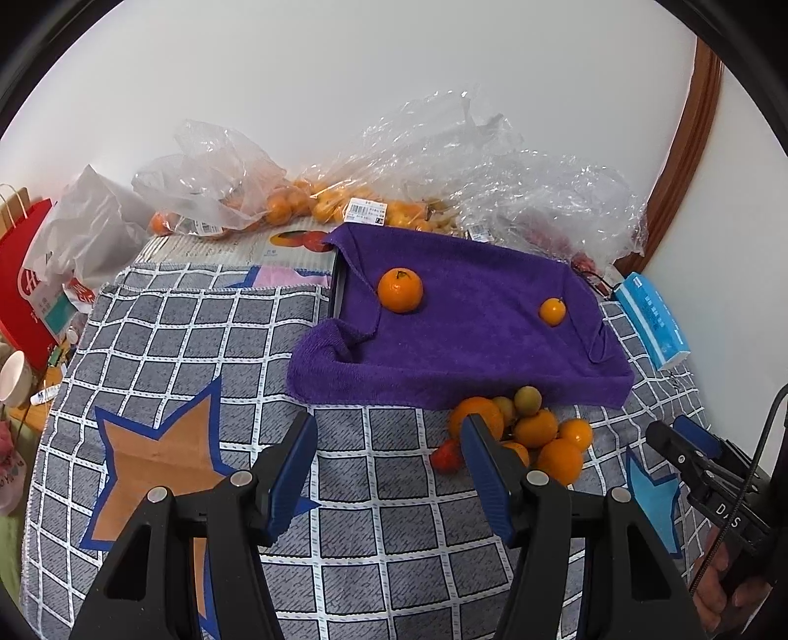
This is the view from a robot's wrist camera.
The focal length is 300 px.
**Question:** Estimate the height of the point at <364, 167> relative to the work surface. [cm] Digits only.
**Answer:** 8.2

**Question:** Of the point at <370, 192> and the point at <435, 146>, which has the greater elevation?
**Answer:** point at <435, 146>

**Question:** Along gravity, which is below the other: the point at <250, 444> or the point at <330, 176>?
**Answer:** point at <250, 444>

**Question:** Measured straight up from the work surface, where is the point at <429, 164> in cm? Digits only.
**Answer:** 9.8

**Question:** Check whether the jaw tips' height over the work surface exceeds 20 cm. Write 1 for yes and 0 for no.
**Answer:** 0

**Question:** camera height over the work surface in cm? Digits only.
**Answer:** 20.3

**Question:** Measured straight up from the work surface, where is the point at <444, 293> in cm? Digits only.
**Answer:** 0.0

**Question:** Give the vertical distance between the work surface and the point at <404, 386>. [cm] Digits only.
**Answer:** 2.3

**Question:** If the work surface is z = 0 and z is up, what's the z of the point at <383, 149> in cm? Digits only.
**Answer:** 11.0

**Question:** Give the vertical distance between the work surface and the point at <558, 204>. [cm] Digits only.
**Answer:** 11.5

